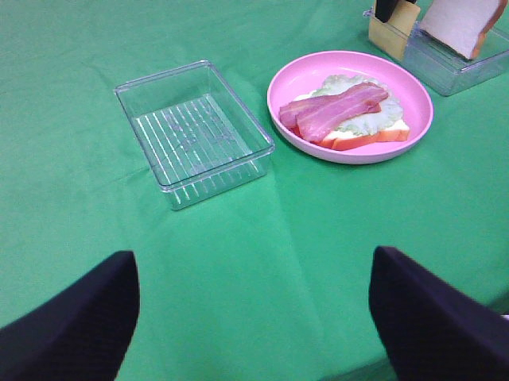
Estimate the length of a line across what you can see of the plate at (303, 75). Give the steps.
True span ≈ 20.9 cm
Edge pixels: (268, 107), (433, 107)
Apparent span = 433 - 268 = 165 px
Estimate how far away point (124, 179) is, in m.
0.464
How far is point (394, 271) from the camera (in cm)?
10.3
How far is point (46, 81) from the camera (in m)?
0.592
